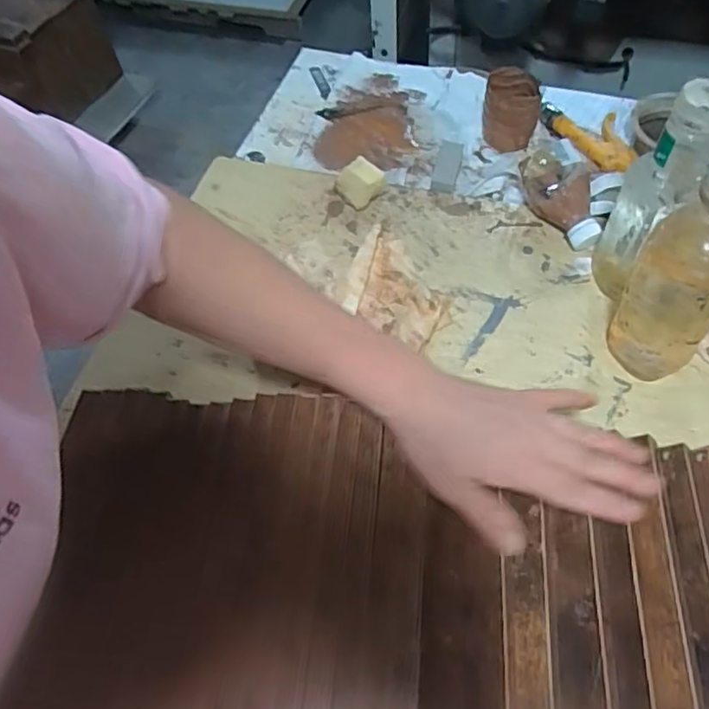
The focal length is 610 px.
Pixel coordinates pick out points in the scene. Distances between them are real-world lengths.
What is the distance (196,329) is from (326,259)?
0.746ft

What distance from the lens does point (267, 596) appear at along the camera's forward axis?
15.20 inches

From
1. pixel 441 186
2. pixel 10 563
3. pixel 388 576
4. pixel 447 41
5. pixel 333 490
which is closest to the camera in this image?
pixel 10 563

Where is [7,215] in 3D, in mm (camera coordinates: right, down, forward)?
(-139, -57, 265)

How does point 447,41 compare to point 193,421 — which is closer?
point 193,421

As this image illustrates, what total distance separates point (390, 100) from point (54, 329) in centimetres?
61.3

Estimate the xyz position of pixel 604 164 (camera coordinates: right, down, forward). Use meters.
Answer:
(0.295, -0.224, 0.685)

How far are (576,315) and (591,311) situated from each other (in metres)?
0.018

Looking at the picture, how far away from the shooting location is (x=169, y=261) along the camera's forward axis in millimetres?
378

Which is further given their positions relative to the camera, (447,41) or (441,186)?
(447,41)

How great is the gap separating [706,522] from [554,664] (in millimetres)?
145

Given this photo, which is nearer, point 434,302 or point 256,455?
point 256,455

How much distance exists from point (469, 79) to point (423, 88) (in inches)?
2.60

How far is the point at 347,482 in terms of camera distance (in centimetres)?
42.1

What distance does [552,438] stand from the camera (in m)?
0.384

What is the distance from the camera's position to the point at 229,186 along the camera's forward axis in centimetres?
69.4

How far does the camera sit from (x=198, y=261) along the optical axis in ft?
1.240

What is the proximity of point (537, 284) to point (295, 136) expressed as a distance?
1.218 feet

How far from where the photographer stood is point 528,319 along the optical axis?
22.24 inches

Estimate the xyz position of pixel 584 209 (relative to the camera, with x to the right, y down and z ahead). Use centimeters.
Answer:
(24.1, -15.1, 60.9)

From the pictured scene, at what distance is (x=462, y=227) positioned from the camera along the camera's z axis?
25.22 inches

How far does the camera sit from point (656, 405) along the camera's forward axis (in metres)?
0.500

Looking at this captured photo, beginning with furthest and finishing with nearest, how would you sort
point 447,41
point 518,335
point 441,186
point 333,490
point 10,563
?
point 447,41 > point 441,186 > point 518,335 > point 333,490 > point 10,563
